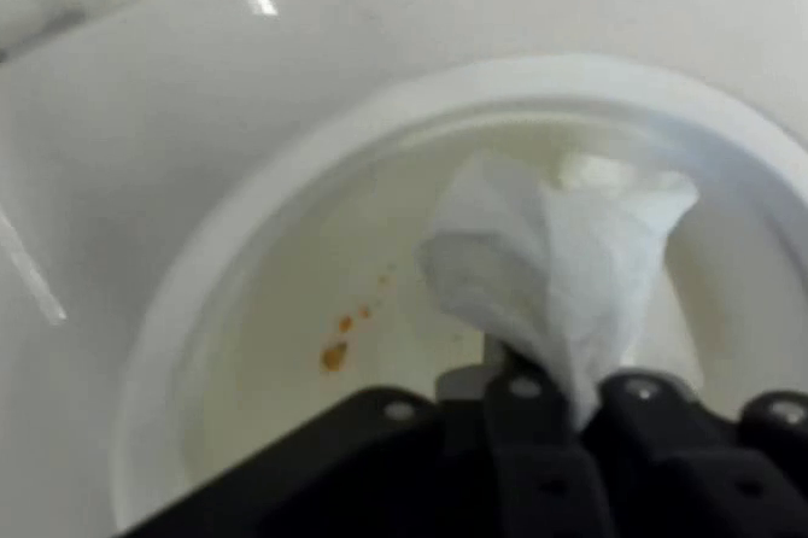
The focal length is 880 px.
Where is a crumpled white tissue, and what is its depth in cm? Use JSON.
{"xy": [552, 253], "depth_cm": 14.1}
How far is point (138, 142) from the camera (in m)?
0.20
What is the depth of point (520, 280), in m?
0.14
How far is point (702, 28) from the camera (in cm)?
21.3
